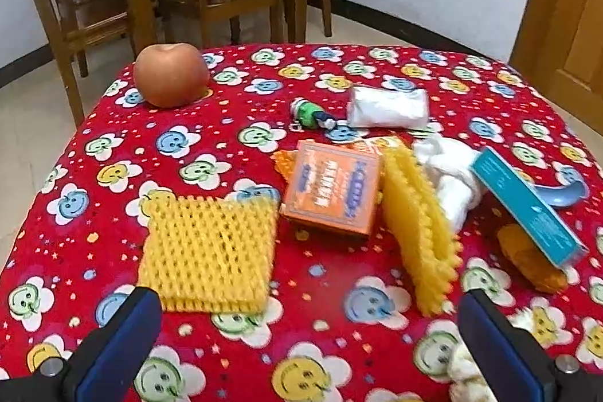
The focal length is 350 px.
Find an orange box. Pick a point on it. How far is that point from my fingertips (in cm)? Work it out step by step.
Where the fingertips would meet: at (311, 281), depth ~ 13.1 cm
Orange box: at (334, 188), depth ~ 18.7 cm
Forward = object depth - fingertip depth = 18.7 - 13.1 = 5.6 cm
Right of the fingertips ~ 1.2 cm
Down from the fingertips ~ -3.5 cm
Straight-line distance = sqrt(forward**2 + right**2 + down**2) = sqrt(5.6**2 + 1.2**2 + (-3.5)**2) = 6.7 cm
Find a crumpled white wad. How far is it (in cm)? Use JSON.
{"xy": [480, 395], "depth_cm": 11.7}
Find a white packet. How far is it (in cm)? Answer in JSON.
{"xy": [388, 105], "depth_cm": 28.7}
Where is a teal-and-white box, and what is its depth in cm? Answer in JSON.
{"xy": [526, 206], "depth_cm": 17.5}
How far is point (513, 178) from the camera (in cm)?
18.5
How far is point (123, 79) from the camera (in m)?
0.372
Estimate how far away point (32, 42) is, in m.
1.587
